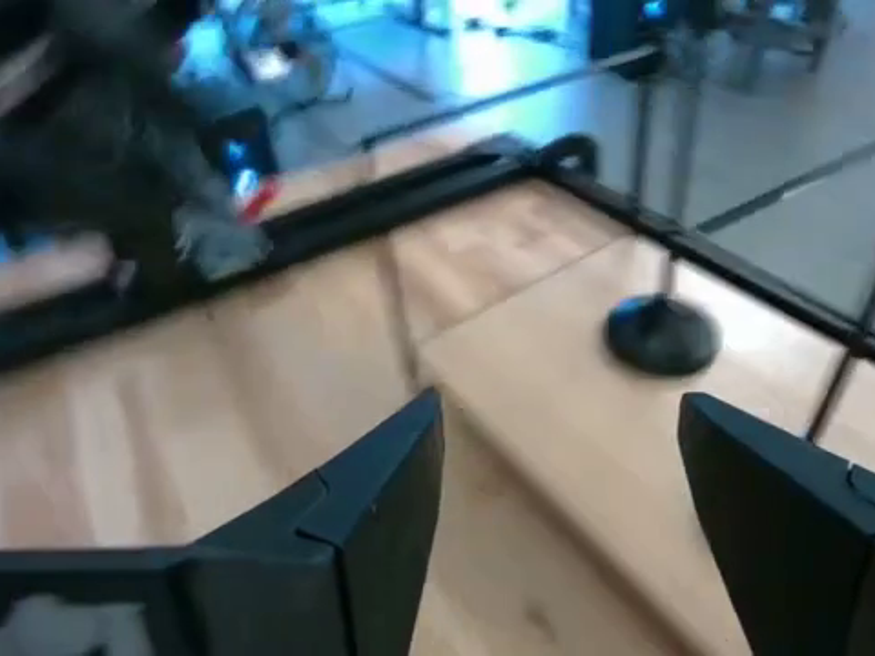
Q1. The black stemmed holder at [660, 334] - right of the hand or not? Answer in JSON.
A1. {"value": true}

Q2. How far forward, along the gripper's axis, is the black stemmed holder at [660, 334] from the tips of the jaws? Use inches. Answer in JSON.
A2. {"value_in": 8.8}

